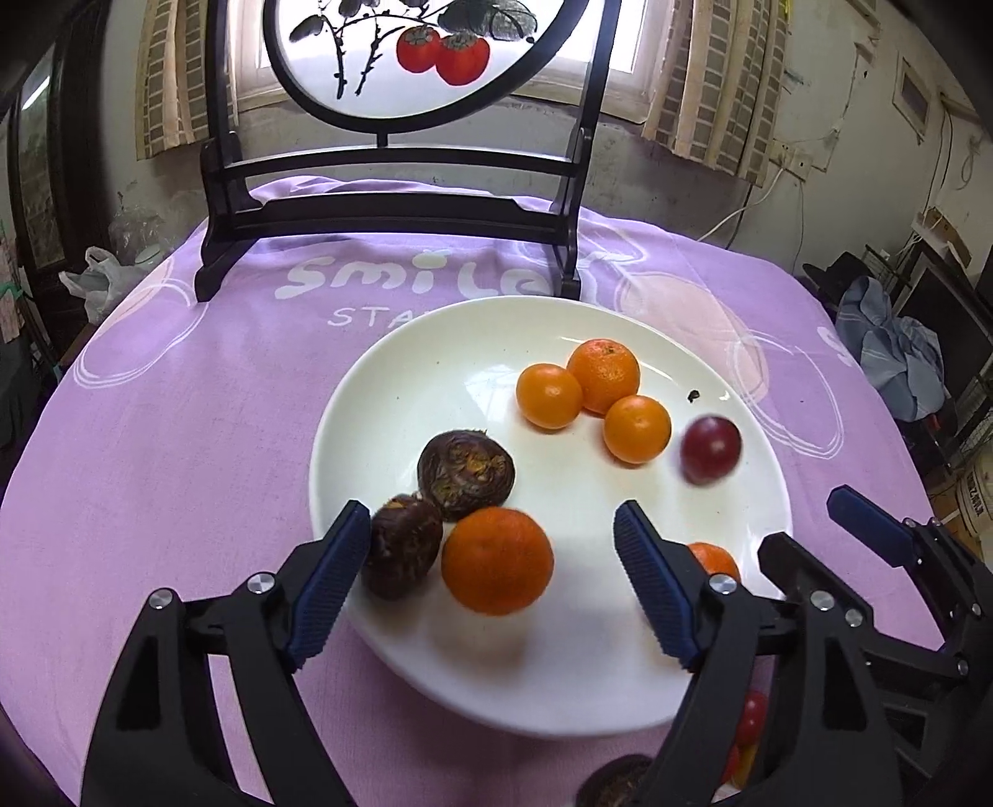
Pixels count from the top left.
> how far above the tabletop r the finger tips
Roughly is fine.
I'd estimate 5 centimeters.
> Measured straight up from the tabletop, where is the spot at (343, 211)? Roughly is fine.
It's 3 centimeters up.
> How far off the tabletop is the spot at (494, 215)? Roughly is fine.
Its height is 3 centimeters.
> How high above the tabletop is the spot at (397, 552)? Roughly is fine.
It's 5 centimeters up.
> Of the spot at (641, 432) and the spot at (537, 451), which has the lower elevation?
It's the spot at (537, 451).
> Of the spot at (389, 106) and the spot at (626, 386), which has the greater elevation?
The spot at (389, 106) is higher.
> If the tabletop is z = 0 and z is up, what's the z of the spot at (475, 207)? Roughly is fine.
It's 4 centimeters up.
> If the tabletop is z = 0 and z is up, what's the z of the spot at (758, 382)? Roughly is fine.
It's 0 centimeters up.
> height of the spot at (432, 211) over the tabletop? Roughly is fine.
It's 3 centimeters up.
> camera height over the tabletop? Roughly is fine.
It's 17 centimeters up.
